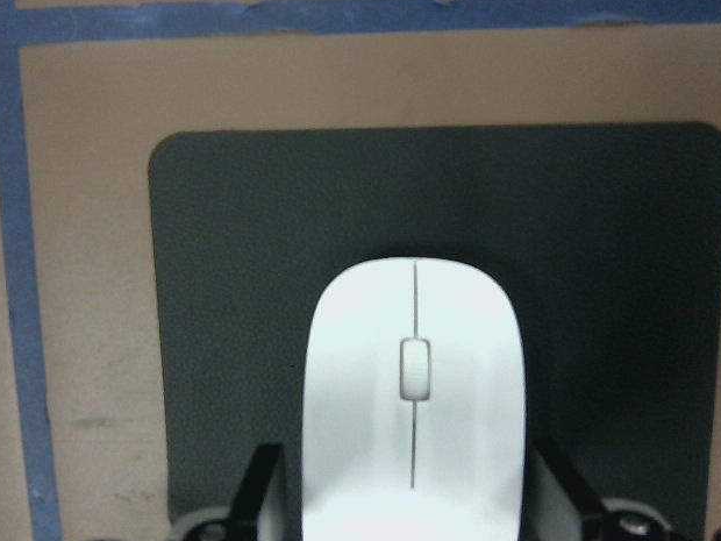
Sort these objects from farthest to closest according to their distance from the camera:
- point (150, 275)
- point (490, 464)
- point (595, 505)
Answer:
point (150, 275), point (490, 464), point (595, 505)

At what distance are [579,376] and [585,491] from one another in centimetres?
4.3

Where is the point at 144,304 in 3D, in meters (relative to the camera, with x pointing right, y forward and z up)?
(-0.065, 0.164, -0.010)

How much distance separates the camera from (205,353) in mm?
164

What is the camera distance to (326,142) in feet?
0.505

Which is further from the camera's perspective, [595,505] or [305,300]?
[305,300]

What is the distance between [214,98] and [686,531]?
7.48 inches

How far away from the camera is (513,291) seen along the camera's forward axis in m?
0.156

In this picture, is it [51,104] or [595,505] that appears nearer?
[595,505]

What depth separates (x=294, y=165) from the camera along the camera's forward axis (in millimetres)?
155

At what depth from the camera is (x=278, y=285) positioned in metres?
0.160

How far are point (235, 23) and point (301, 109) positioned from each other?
0.030m

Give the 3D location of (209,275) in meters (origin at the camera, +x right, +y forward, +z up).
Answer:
(-0.045, 0.161, -0.001)

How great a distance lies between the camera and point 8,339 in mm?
168

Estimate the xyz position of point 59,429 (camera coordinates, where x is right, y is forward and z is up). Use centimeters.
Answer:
(-9.5, 17.1, -5.0)

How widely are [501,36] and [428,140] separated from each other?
0.034m

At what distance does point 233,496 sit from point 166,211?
0.297 ft

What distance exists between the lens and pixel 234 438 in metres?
0.167

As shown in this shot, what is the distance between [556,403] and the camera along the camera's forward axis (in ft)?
0.522

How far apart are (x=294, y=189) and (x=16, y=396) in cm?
11.0

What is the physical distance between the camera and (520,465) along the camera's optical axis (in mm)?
143

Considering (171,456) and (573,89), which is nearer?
(573,89)

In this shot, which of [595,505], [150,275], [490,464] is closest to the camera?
[595,505]
